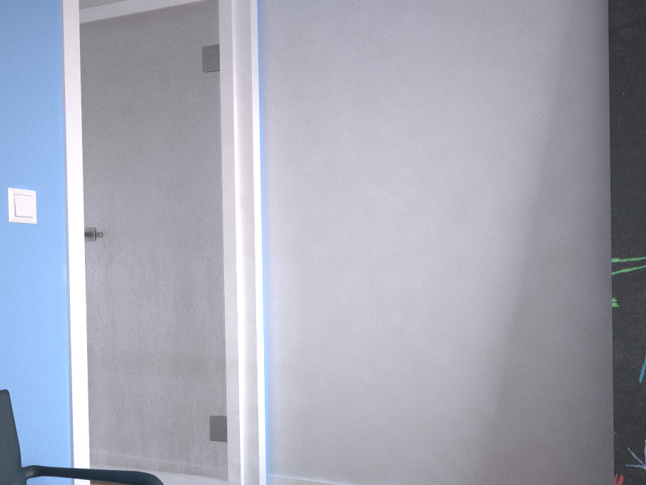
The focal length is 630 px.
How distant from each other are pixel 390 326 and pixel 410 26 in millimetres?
1115

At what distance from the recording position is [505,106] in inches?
87.6

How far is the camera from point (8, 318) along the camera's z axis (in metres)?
1.42

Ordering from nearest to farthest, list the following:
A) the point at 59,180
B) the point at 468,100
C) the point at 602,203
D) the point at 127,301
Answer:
the point at 59,180 < the point at 602,203 < the point at 468,100 < the point at 127,301

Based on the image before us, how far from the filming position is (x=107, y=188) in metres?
2.72

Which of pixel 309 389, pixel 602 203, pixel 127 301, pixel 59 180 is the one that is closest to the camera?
pixel 59 180

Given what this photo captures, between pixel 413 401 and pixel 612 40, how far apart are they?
1.38 m

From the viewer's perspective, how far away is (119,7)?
8.89 feet

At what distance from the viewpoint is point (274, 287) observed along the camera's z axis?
256 centimetres

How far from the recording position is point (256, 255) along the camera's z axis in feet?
8.21

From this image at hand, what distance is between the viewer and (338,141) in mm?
2466

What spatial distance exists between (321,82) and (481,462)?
5.10 feet

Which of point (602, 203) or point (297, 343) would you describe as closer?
point (602, 203)

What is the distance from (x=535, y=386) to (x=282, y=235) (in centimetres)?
111

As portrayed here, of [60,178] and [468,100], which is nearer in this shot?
[60,178]

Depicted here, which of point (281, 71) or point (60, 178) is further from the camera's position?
point (281, 71)

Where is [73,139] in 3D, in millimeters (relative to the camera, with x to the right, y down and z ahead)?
(-647, -265, 1625)

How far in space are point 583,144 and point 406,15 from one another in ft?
2.62

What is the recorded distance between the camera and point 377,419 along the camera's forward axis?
2.37 metres

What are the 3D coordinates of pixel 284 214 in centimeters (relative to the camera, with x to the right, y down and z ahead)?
(-16, -11, 255)

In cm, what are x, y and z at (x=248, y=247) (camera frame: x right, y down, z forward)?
(-30, 2, 250)

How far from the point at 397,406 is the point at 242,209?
98cm

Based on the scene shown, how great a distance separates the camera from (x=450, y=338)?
2.27 m
